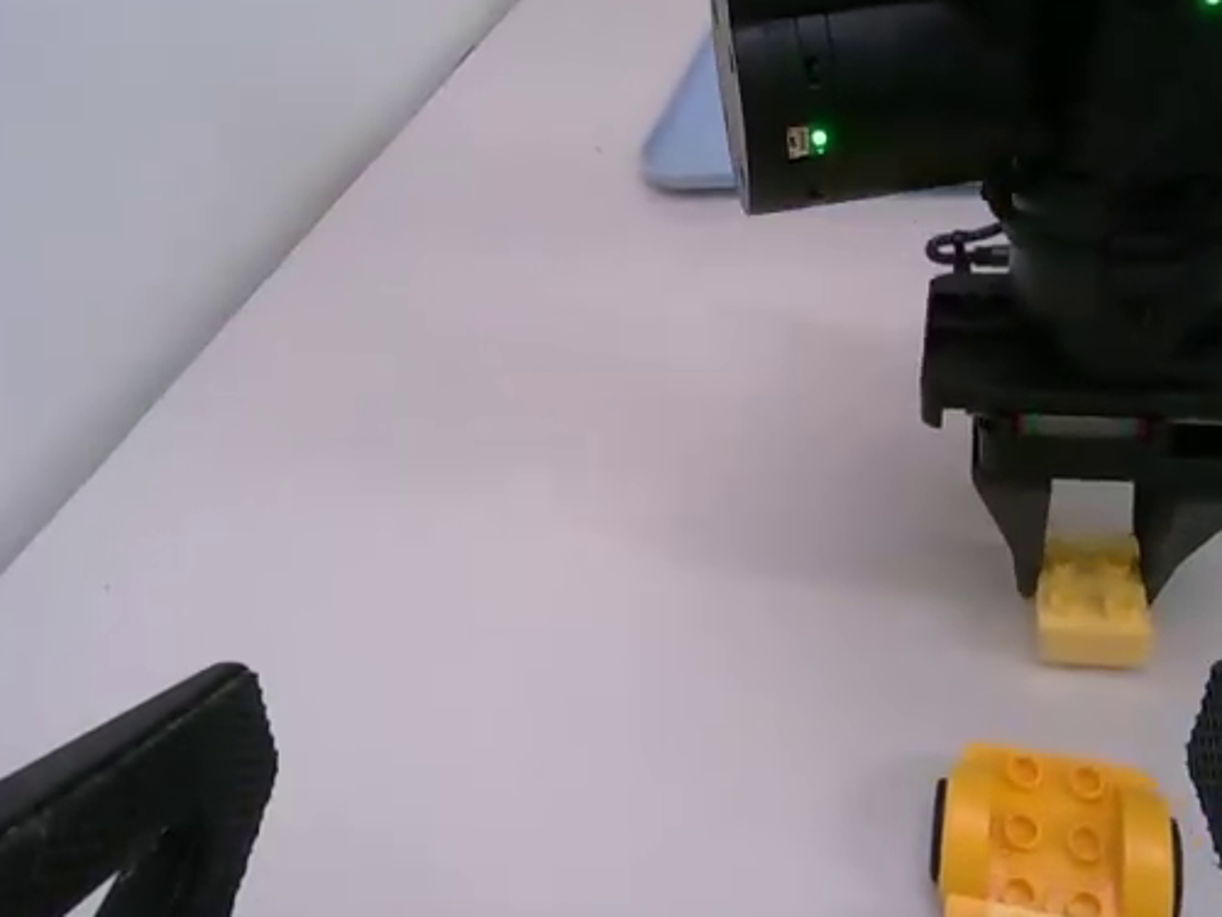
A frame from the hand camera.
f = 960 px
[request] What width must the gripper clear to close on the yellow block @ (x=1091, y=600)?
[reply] 3.2 centimetres
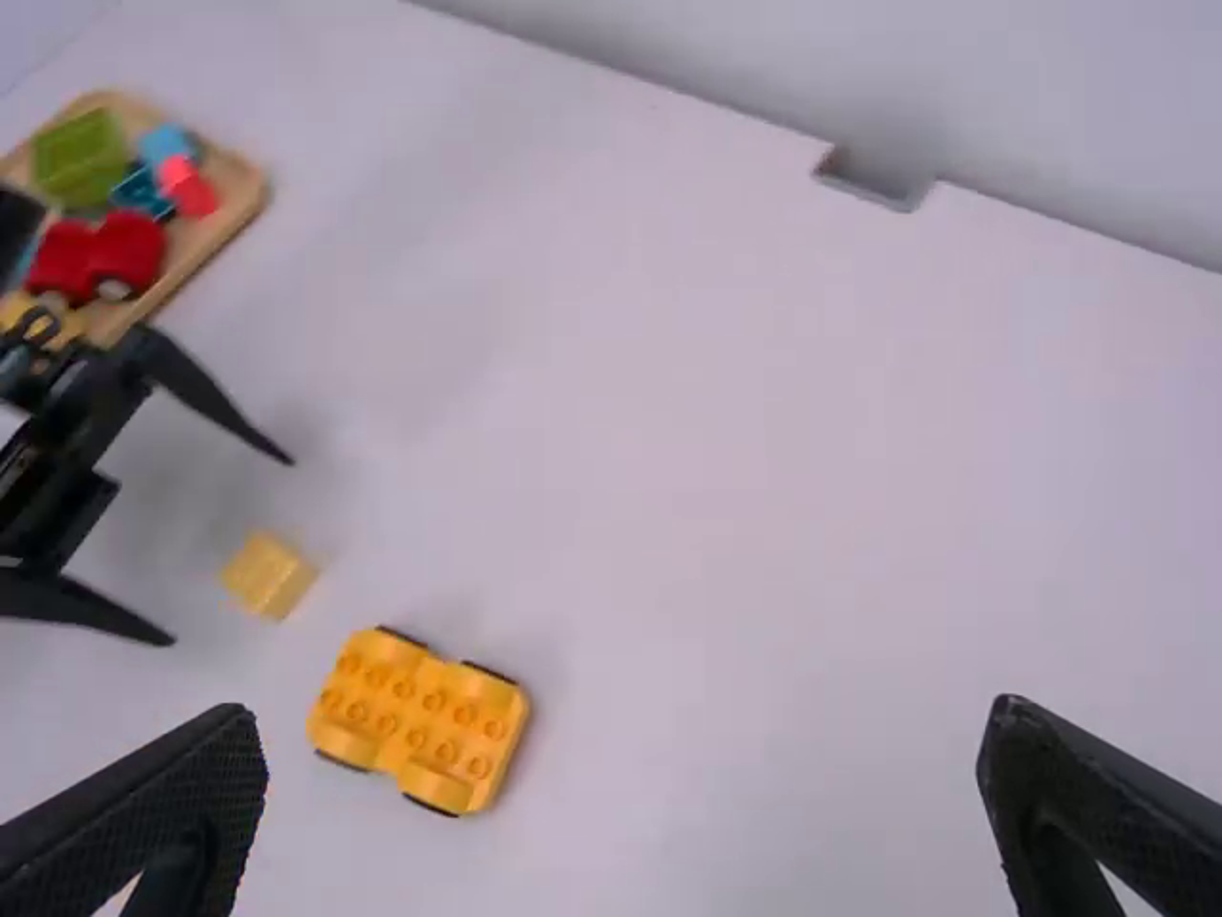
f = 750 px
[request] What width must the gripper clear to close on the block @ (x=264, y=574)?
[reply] 3.9 centimetres
